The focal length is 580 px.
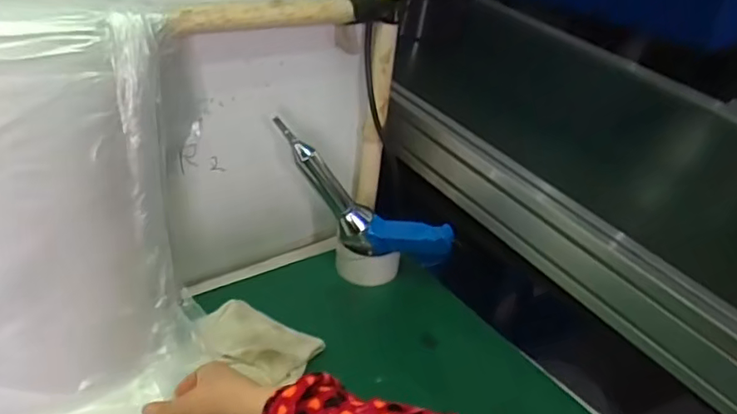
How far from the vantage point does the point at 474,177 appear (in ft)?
2.361

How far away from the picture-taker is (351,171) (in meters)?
0.802

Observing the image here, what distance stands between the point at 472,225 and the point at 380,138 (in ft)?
0.541

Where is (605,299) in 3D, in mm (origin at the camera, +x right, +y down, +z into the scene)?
(248, 97, 607)

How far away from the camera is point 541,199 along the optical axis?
0.656 m

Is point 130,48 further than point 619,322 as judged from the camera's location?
No

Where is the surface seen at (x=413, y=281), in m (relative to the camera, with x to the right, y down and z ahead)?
(0.059, 0.099, 0.768)

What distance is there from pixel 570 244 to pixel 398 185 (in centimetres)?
24.5

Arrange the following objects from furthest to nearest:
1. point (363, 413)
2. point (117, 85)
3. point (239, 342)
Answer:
point (239, 342), point (117, 85), point (363, 413)

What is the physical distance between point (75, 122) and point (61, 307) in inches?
6.46

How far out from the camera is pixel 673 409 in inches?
40.55

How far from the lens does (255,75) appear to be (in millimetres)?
639

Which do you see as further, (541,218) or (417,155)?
(417,155)

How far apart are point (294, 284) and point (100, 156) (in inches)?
15.30

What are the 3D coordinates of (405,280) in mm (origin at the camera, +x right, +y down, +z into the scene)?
(50, 99, 775)

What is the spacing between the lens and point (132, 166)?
20.91 inches

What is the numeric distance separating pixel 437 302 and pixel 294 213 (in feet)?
0.779

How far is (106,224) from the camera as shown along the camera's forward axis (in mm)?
521

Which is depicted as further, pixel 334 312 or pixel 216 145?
pixel 334 312

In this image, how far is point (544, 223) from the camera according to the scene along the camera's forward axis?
0.652 metres

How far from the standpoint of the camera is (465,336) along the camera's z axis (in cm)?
65.1

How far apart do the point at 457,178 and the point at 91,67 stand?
0.437 m

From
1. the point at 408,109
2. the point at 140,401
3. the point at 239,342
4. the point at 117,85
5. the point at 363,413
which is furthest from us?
the point at 408,109
